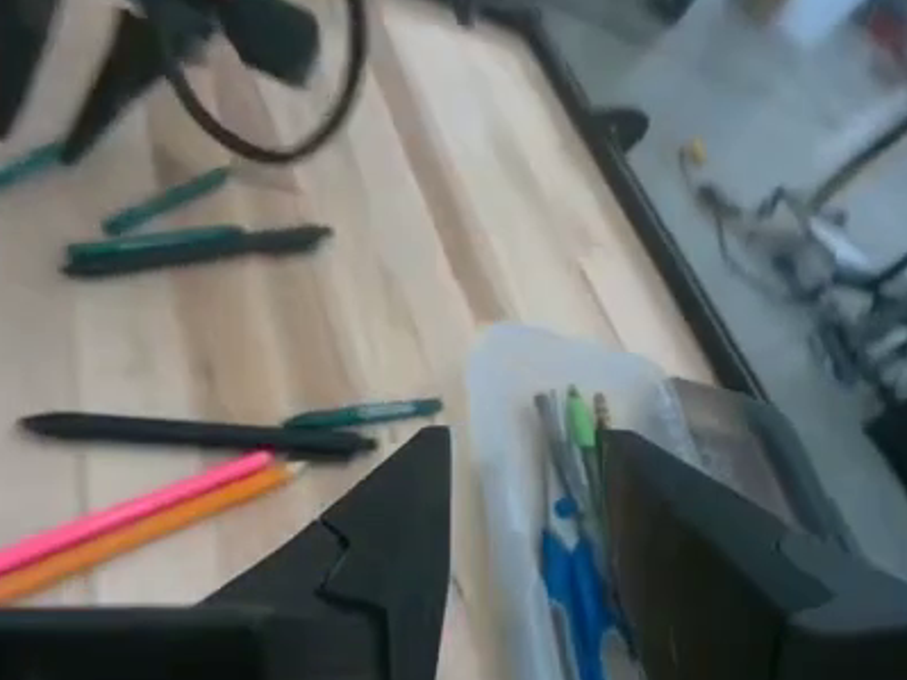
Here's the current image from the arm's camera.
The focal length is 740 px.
Input: Considering only the thin orange pencil near column 30, row 578 and the green pen near column 378, row 412, is the green pen near column 378, row 412 in the foreground or the background? Answer in JSON.
Output: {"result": "the background"}
Input: A rope from the camera is just long enough to reach the thin orange pencil near column 30, row 578. Would it reach the green pen near column 378, row 412 too? Answer in JSON.
Output: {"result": "no"}
Input: Which way should the gripper move sideways to back away from the thin orange pencil near column 30, row 578, right or left, from the camera's view? Answer in JSON.
Output: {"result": "right"}
Input: A sideways reach starts at the green pen near column 378, row 412 and ends at the thin orange pencil near column 30, row 578. Which image direction is that, right or left? Answer in JSON.
Output: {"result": "left"}
